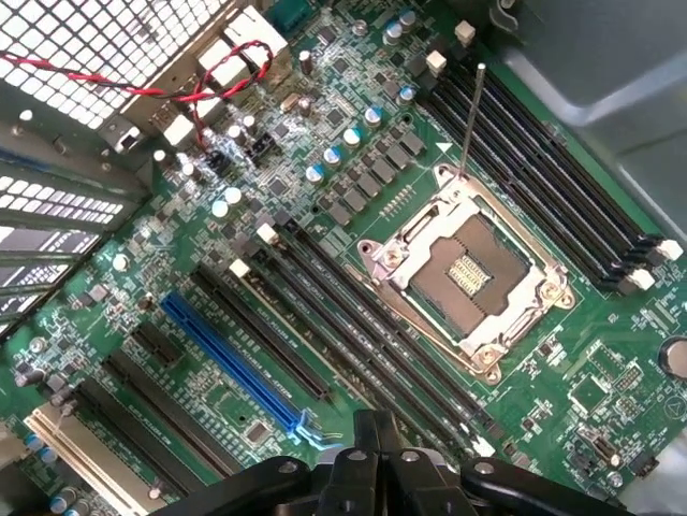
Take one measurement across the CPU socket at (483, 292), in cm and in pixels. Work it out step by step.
Real size ≈ 8.3 cm
Endpoints: (410, 219), (525, 334)
Apparent size = sqrt((525 - 410)^2 + (334 - 219)^2) = 163 px
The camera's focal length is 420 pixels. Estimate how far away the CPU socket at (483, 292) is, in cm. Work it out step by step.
Depth = focal length * real size / apparent size = 420 * 8.3 / 163 = 21.4 cm
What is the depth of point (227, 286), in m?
0.214
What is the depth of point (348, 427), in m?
0.219
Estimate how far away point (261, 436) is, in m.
0.217
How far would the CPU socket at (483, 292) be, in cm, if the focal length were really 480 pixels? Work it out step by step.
Depth = focal length * real size / apparent size = 480 * 8.3 / 163 = 24.4 cm
